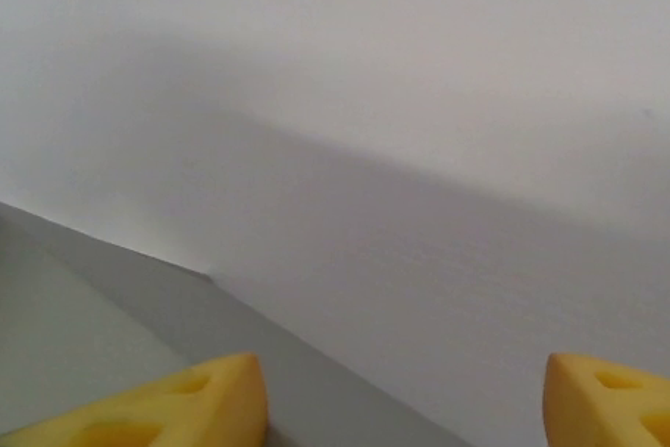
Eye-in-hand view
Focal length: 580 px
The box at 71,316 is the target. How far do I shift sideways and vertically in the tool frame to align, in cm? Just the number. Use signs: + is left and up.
(8.1, -2.1)

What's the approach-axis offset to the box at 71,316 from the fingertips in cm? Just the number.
4.1

